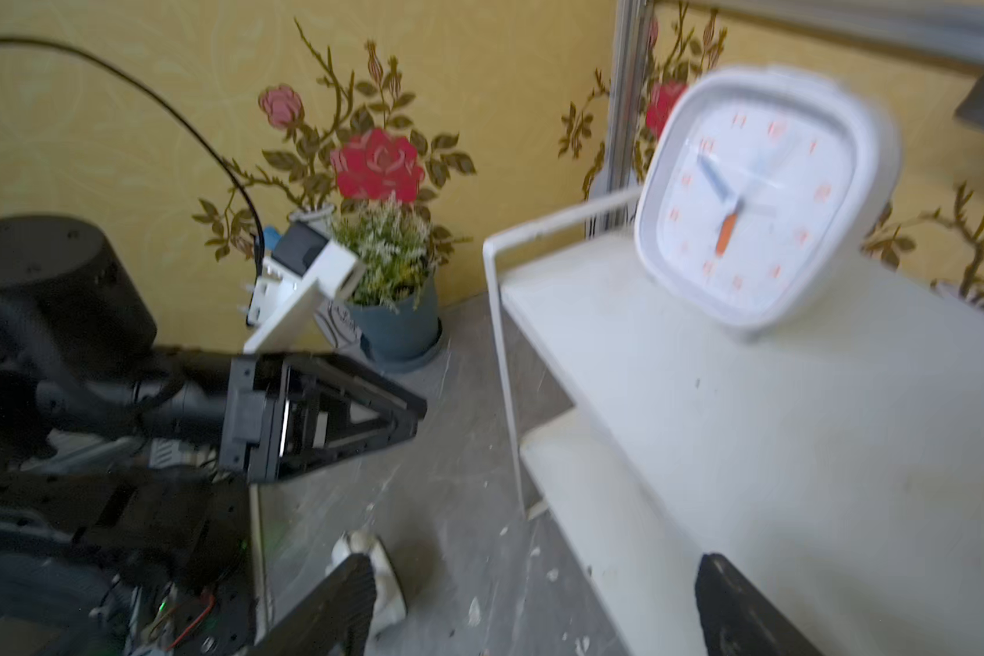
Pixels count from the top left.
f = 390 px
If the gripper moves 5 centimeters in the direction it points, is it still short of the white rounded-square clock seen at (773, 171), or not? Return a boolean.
True

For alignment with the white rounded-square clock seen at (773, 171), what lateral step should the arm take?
Looks like 9.7 centimeters to the right.

